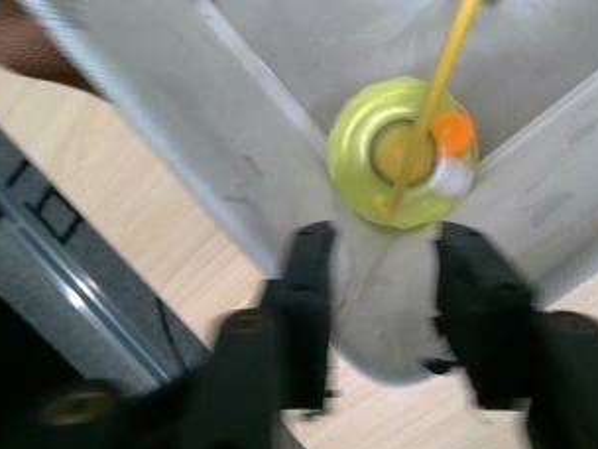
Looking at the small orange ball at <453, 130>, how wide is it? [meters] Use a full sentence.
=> The small orange ball at <453, 130> is roughly 0.022 meters across.
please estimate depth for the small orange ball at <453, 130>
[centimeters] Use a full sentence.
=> From the lens, the small orange ball at <453, 130> is about 22.8 centimeters away.
